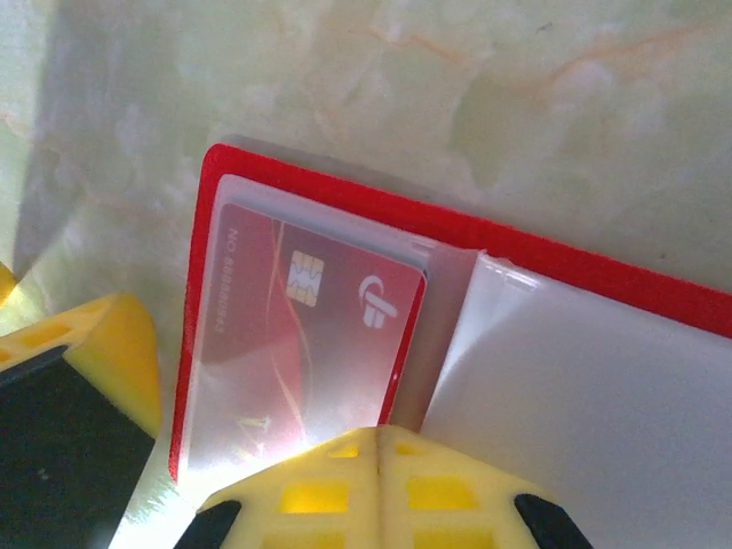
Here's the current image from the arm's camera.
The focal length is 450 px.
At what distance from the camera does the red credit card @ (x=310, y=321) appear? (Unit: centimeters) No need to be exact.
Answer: I'd say 10 centimeters.
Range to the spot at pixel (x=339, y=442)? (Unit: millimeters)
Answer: Roughly 83 millimeters from the viewpoint.
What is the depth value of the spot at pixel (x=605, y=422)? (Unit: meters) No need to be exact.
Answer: About 0.08 meters.
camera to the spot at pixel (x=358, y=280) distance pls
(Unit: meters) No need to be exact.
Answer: Estimated at 0.09 meters.
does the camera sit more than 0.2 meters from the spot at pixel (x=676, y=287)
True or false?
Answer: False
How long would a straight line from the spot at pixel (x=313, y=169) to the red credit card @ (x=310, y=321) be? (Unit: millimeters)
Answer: 36 millimeters or so.
